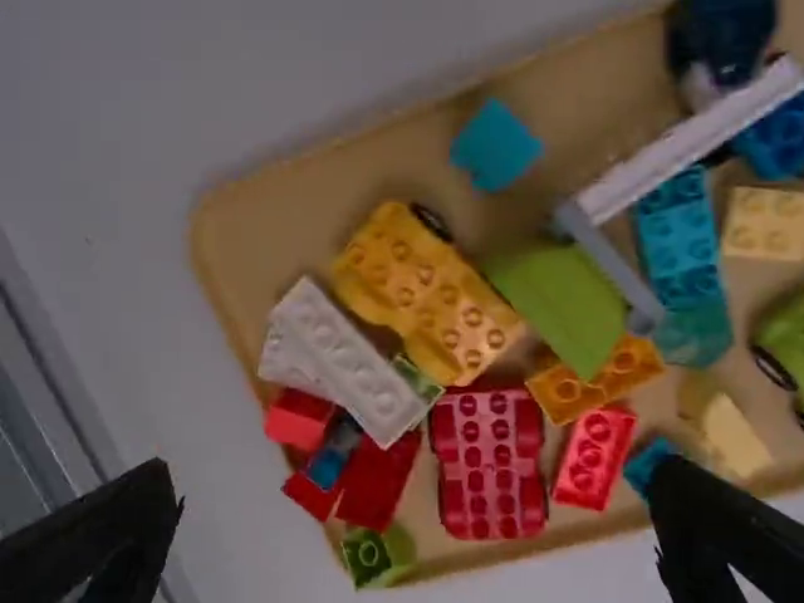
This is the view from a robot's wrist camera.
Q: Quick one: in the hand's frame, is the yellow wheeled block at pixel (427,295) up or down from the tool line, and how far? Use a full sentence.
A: The up/down move of the end effector in its own frame that lines it up with the yellow wheeled block at pixel (427,295) is 1.2 in down.
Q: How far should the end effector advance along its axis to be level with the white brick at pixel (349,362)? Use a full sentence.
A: The white brick at pixel (349,362) lies ahead of the gripper tips, along the gripper axis, by 5.9 in.
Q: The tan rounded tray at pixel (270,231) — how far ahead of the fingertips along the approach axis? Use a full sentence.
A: For the fingertips to be even with the tan rounded tray at pixel (270,231), the arm must advance 7.5 in.
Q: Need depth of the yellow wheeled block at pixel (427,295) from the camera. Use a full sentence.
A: The z-distance from the camera to the yellow wheeled block at pixel (427,295) is 9.7 in.
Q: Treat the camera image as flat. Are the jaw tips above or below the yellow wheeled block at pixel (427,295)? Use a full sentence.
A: The jaw tips appear below the yellow wheeled block at pixel (427,295) in the camera image.
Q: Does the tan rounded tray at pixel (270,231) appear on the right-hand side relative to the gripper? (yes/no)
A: no
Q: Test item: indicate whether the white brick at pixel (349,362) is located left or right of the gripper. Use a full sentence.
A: From the hand's current position, the white brick at pixel (349,362) is to the left.
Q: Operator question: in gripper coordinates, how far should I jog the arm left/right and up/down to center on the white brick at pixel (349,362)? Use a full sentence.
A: Aligning the claw with the white brick at pixel (349,362) in the gripper's own frame takes 1.3 in left and 2.7 in down.
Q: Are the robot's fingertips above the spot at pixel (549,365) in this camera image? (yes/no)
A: No.
